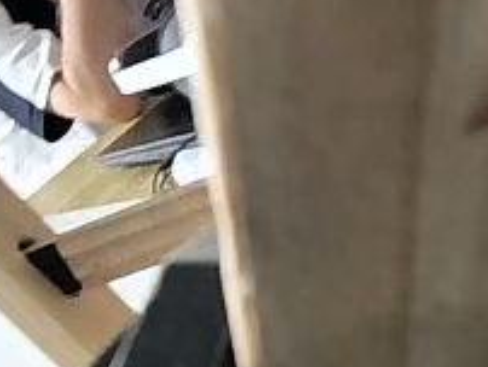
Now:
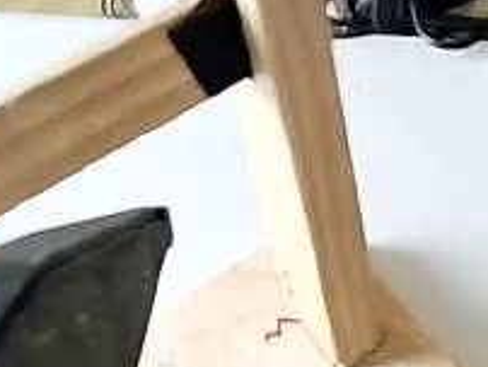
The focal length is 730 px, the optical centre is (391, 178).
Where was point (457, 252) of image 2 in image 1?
hidden
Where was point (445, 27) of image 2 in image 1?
hidden
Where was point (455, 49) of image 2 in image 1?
hidden
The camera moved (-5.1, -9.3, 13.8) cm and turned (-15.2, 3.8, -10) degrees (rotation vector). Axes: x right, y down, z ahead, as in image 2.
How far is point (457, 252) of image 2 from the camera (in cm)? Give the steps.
Match in image 1: hidden, so can't triangulate
Estimated depth ≈ 28.1 cm
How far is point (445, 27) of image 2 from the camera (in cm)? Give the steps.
Match in image 1: hidden, so can't triangulate
Estimated depth ≈ 37.8 cm
